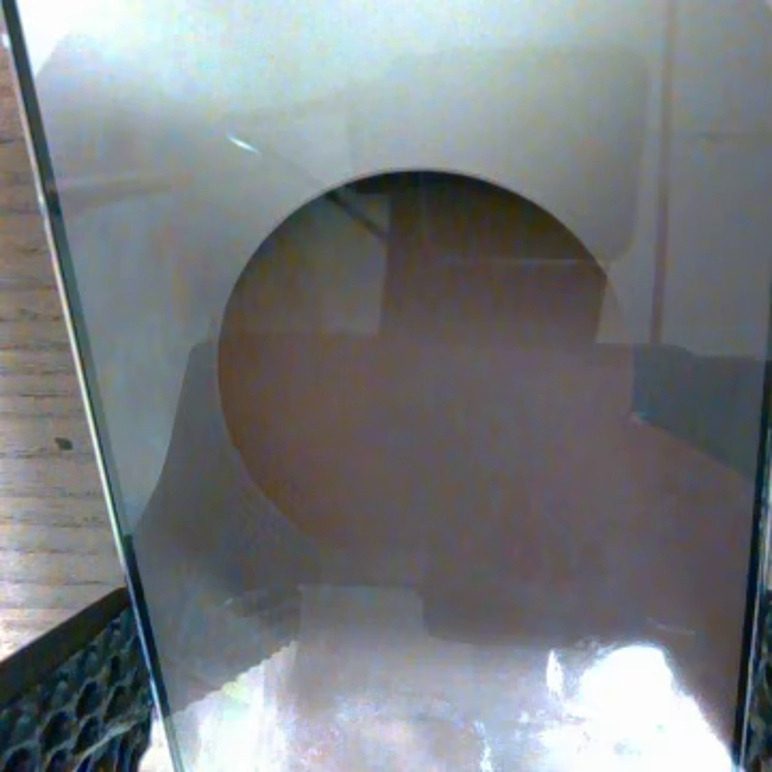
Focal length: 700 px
**Question:** Horizontal and vertical move so the jaws point at the phone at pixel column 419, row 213? Reply in plain English.
**Answer:** 0.1in to the left and 2.2in up, then it's aligned.

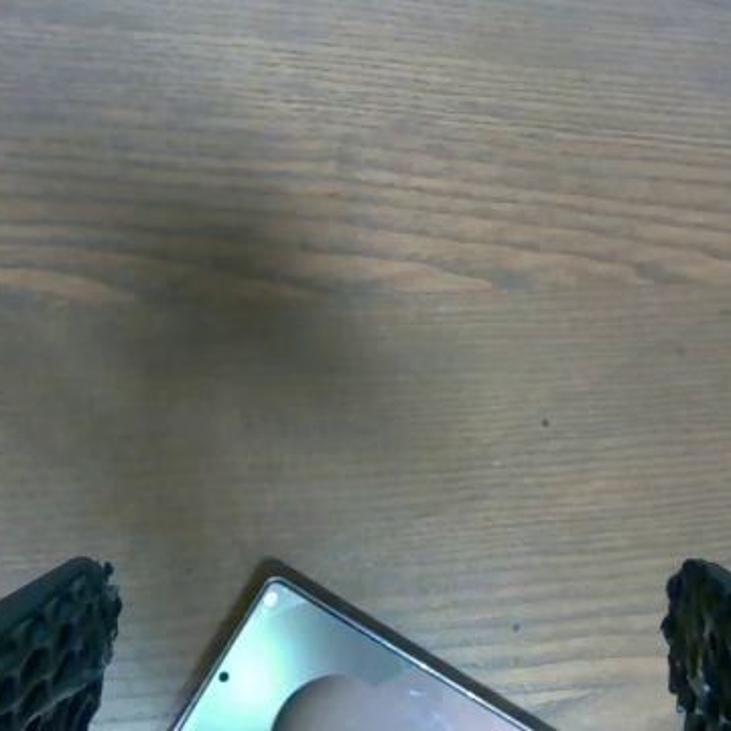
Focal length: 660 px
**Question:** Horizontal and vertical move so the jaws point at the phone? Reply in plain English.
**Answer:** 1.1in to the left and 5.2in down, then it's aligned.

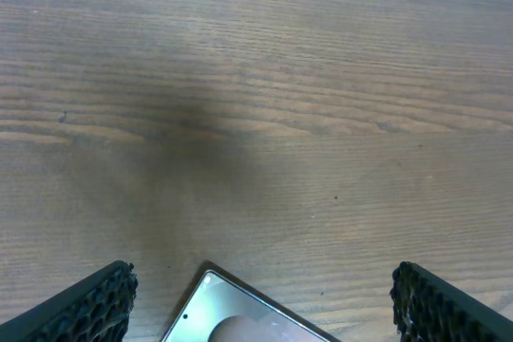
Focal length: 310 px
**Question:** Horizontal and vertical move so the jaws point at the phone? Reply in plain English.
**Answer:** 1.2in to the left and 5.2in down, then it's aligned.

